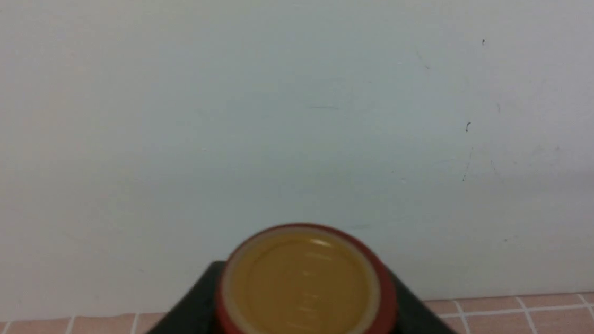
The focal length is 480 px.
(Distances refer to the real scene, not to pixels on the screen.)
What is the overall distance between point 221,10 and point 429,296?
0.268 metres

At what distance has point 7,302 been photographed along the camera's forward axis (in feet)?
1.086

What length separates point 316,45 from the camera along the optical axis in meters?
0.217

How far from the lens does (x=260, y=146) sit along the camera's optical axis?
253 mm

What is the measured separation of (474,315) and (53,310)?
0.309 m

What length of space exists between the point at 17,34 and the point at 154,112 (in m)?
0.065

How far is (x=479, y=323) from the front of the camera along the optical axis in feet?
1.160

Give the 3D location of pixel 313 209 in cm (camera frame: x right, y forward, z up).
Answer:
(1.0, 28.8, -2.6)

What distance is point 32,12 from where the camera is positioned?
196mm

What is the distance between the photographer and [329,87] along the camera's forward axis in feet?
0.762

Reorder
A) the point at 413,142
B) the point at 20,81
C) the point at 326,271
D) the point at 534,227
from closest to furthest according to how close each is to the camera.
the point at 326,271 < the point at 20,81 < the point at 413,142 < the point at 534,227

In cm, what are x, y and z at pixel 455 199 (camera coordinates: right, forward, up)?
(9.6, 29.4, -2.0)

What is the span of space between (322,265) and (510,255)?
0.966 ft

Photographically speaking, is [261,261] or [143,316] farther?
[143,316]

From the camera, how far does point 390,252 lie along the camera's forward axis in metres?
0.324

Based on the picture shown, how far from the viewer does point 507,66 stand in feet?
0.767

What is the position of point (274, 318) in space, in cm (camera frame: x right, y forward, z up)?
(-0.3, 7.5, -2.4)

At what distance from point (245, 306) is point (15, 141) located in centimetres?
21.1

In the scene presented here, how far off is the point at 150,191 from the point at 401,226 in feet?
0.511

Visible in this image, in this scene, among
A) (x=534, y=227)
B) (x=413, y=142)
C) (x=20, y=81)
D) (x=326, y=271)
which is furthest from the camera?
(x=534, y=227)

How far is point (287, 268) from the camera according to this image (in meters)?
0.083

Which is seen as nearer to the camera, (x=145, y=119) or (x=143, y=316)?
(x=145, y=119)
